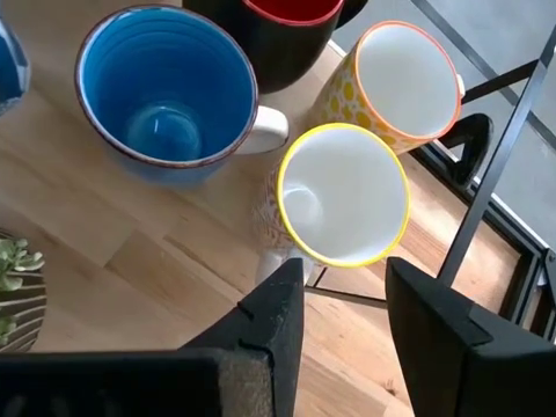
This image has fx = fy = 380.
**What's the grasp width for the orange-rimmed cream mug at (407, 80)?
a. 18.8 centimetres
b. 9.2 centimetres**
b. 9.2 centimetres

**Compute the norm of the vector from the orange-rimmed cream mug at (407, 80) to the yellow-rimmed white mug at (341, 194).
a. 48.3 centimetres
b. 16.8 centimetres
c. 9.9 centimetres
d. 28.5 centimetres**
c. 9.9 centimetres

**The orange-rimmed cream mug at (407, 80) — depth?
a. 13.6 centimetres
b. 55.4 centimetres
c. 27.5 centimetres**
c. 27.5 centimetres

